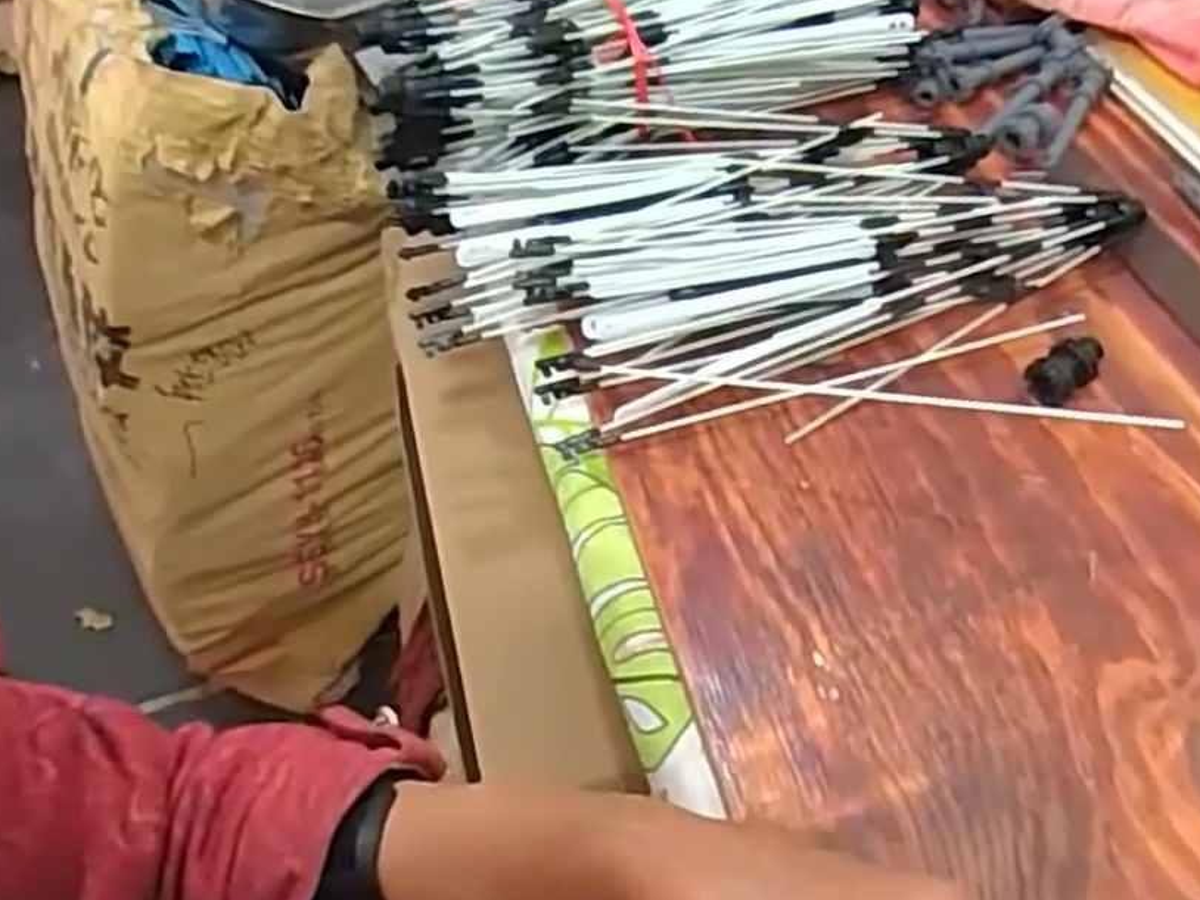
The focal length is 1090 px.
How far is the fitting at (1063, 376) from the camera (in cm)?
51.3
